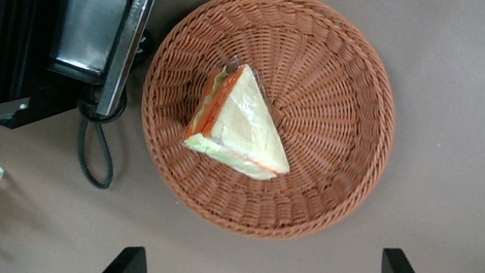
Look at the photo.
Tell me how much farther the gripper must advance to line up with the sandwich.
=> 0.255 meters
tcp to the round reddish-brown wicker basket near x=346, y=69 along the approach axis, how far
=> 0.326 meters
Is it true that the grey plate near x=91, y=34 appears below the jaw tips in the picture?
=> No
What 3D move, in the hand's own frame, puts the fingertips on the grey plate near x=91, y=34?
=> Left 0.220 meters, up 0.107 meters, forward 0.311 meters
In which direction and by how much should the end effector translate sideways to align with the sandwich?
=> Left 0.049 meters
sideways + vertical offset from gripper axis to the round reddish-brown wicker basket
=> Right 0.072 meters, up 0.066 meters
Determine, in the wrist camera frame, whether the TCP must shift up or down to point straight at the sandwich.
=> Up
